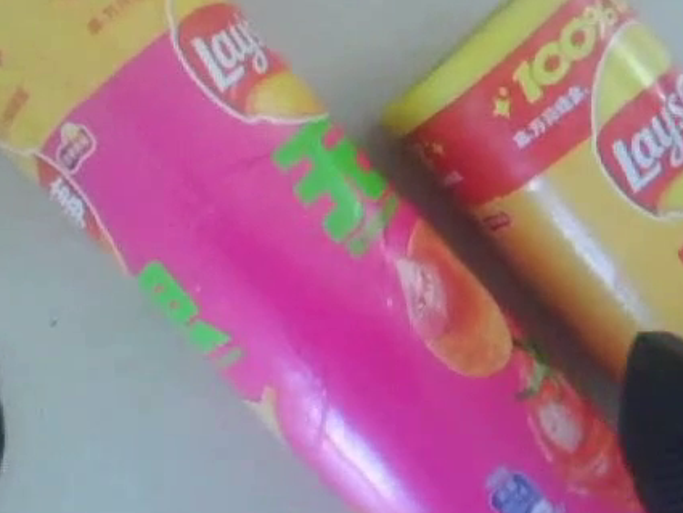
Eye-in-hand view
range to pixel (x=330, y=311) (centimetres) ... 17.5
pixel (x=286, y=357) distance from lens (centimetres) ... 17.8
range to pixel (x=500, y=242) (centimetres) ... 21.4
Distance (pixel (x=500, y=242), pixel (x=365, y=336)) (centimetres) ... 5.9
